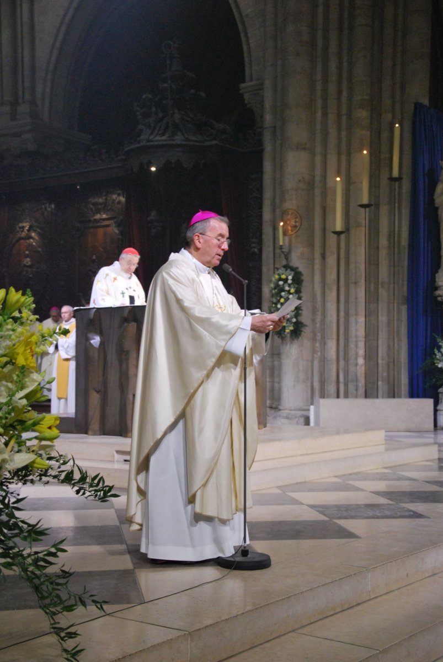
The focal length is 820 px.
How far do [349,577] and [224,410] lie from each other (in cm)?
92

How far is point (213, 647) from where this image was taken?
291cm

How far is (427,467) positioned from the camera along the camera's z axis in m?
7.35

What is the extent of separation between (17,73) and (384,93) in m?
7.01

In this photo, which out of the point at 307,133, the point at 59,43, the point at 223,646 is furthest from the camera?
the point at 59,43

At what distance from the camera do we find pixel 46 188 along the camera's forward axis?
14.7 m

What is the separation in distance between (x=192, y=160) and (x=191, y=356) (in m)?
8.71

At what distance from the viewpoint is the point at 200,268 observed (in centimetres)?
408

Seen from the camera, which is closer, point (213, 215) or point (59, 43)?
point (213, 215)

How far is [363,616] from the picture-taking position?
351cm

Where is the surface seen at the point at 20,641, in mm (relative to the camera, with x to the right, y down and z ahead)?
(-662, 1021, 2693)

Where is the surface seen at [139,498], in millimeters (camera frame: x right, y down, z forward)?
(-382, 785, 3828)

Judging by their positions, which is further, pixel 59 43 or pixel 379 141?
pixel 59 43

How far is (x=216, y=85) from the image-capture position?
575 inches

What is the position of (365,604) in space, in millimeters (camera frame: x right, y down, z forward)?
(645, 1227, 3668)

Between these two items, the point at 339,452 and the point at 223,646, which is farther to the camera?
the point at 339,452

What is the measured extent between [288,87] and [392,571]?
9108mm

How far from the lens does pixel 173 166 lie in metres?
12.4

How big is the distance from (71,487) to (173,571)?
5.40 feet

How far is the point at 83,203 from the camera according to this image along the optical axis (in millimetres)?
14406

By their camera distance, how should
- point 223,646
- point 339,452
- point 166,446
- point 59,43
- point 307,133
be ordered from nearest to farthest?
point 223,646 < point 166,446 < point 339,452 < point 307,133 < point 59,43

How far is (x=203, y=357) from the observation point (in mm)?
3736

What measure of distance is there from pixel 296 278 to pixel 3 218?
21.8 feet
